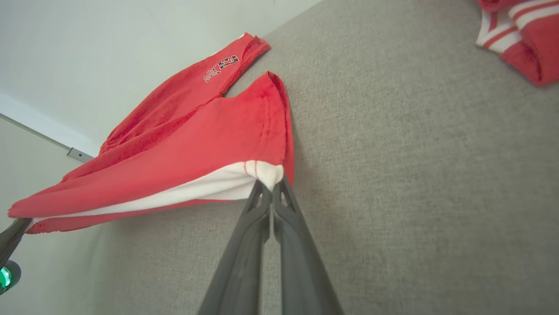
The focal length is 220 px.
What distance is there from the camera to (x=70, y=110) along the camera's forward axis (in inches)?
31.61

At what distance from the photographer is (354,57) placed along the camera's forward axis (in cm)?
18.2

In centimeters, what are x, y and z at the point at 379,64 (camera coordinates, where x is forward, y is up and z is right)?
(16.3, 8.4, 7.5)

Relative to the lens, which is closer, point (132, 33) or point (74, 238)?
point (74, 238)

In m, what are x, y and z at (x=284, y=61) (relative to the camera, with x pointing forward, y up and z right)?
(0.247, 0.131, 0.003)

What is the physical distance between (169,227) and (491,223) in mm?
243

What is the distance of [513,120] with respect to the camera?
0.100 m

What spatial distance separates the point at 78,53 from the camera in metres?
0.592

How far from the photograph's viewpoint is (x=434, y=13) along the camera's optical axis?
0.159 metres

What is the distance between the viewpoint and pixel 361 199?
0.408 ft

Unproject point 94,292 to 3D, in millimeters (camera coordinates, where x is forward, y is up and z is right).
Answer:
(259, -150, -238)

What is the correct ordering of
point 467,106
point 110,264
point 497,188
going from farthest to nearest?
point 110,264 → point 467,106 → point 497,188

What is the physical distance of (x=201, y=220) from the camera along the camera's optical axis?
19.4 centimetres

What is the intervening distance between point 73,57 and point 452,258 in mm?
947

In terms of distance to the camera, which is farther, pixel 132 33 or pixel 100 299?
pixel 132 33

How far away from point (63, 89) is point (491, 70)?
43.19 inches

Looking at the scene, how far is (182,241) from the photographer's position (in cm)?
19.7

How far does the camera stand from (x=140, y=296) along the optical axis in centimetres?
20.3

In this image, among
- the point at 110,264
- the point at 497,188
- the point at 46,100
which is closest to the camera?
the point at 497,188

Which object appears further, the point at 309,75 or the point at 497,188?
the point at 309,75

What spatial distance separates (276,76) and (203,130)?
0.301ft

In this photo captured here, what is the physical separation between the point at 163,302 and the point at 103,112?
904 millimetres

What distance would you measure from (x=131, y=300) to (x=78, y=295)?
166 millimetres
